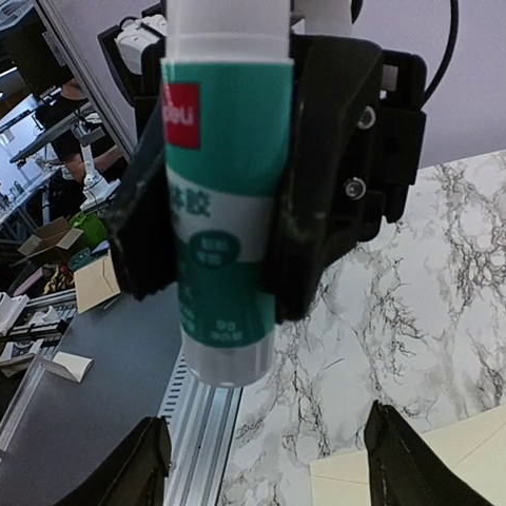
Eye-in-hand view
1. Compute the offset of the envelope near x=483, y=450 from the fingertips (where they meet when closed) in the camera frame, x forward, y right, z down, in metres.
(0.175, 0.220, 0.142)
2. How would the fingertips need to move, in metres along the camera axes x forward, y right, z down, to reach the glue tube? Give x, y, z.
(-0.052, -0.005, -0.075)
